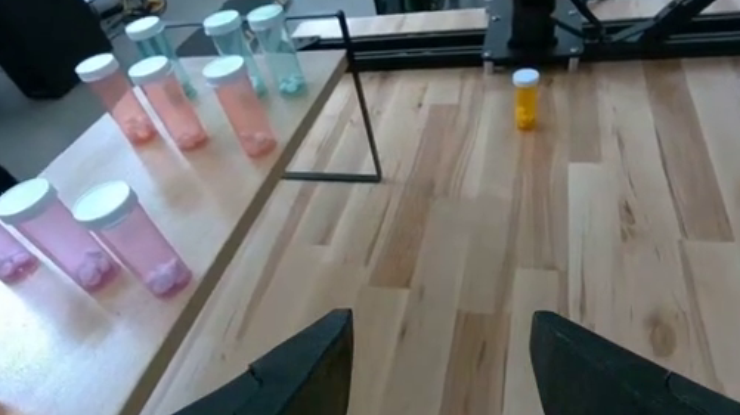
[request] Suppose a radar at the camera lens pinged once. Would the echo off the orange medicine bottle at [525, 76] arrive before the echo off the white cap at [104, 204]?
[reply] No
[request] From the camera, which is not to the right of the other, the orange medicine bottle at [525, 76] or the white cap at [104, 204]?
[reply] The white cap
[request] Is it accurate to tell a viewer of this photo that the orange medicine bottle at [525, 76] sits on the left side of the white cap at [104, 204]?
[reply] No
